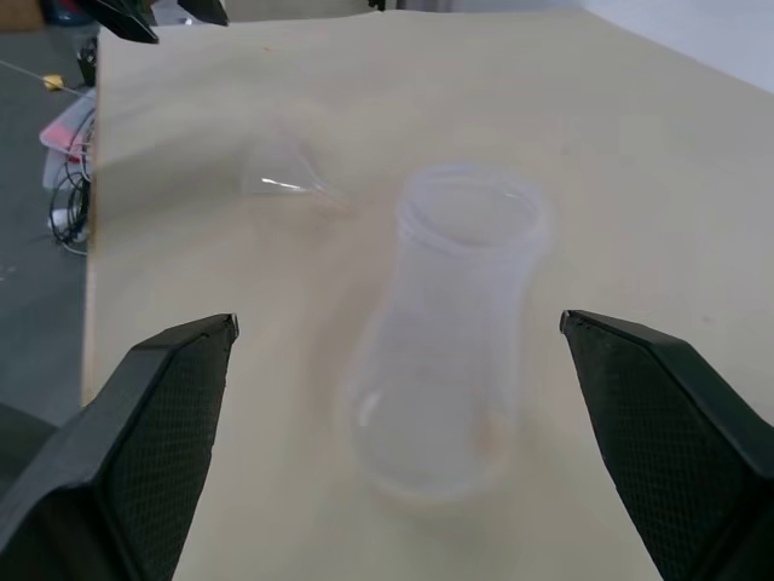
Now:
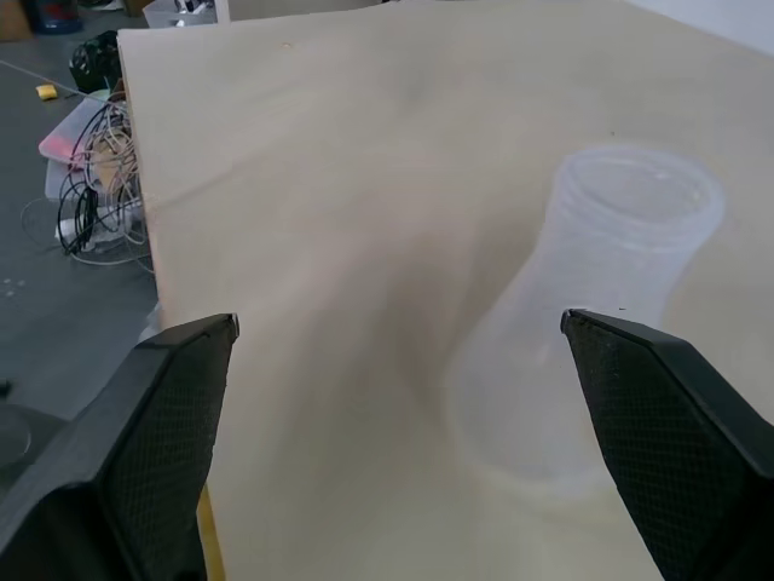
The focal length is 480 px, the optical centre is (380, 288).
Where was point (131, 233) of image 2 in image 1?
hidden
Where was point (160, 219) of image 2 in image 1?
[112, 216]
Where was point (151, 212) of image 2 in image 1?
[105, 209]
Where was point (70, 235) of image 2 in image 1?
[62, 225]
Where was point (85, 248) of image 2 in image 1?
[77, 239]
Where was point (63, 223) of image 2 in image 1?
[56, 212]
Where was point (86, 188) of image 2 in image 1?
[81, 178]
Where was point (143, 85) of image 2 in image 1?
[122, 83]
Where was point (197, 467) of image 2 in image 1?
on the gripper
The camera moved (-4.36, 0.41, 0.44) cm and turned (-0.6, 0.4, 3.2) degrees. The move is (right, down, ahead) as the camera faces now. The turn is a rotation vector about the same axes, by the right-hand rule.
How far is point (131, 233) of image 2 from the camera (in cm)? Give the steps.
Same point in image 1: hidden, so can't triangulate
Estimated depth: about 119.0 cm
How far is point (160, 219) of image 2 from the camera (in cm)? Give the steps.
Same point in image 1: (112, 216)
Lens distortion: small
Without the rotation = (112, 216) rotated by (0.6, -0.4, -3.2) degrees = (103, 226)
Disparity in x = 103 - 160 = -57 px
Pixels from centre = 103 - 380 = -277 px
Depth = (focal length * move right - pixels from centre * move ahead) / disparity = (480 * (-4.36) - (-277) * 0.44) / (-57) = (-2092.8 - (-121.88)) / (-57) = -1970.92 / (-57) = 34.6 cm
